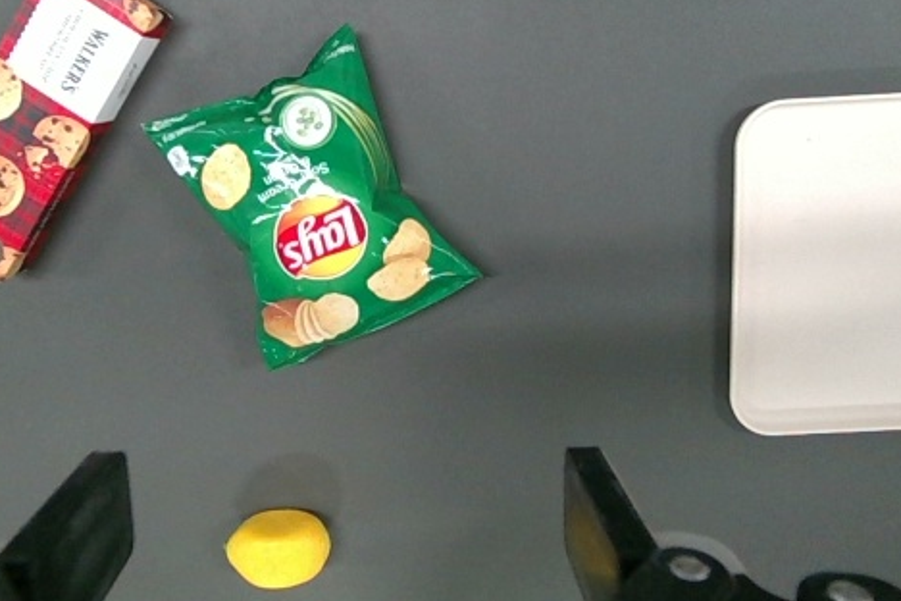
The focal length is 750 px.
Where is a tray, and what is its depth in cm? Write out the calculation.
Pixel: (867, 197)
Opposite edges: (868, 97), (868, 428)
Span in the image = 428 − 97 = 331 px
True span ≈ 25.5 cm
Distance = focal length × true span ÷ span in the image = 750 × 25.5 ÷ 331 = 57.8 cm
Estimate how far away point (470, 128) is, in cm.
54.0
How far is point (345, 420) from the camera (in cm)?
58.2
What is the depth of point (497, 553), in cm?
60.1
